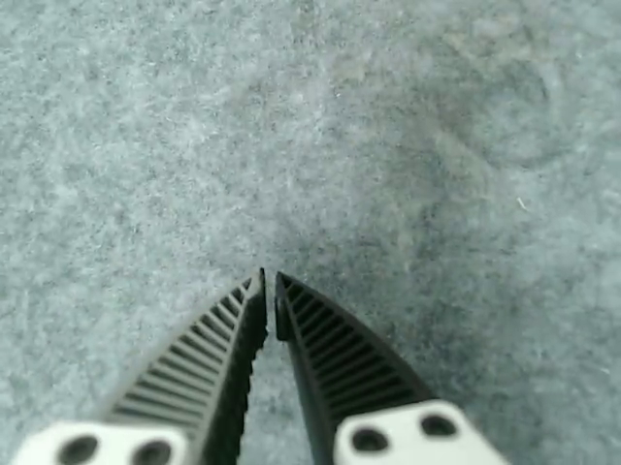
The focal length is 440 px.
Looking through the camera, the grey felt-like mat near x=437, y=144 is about 6.3 inches away.
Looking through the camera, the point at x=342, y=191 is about 6.4 inches away.
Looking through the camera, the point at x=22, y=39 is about 7.6 inches away.
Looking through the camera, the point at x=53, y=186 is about 7.0 inches away.
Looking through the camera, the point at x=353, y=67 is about 6.7 inches away.
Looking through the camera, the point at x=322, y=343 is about 3.9 inches away.
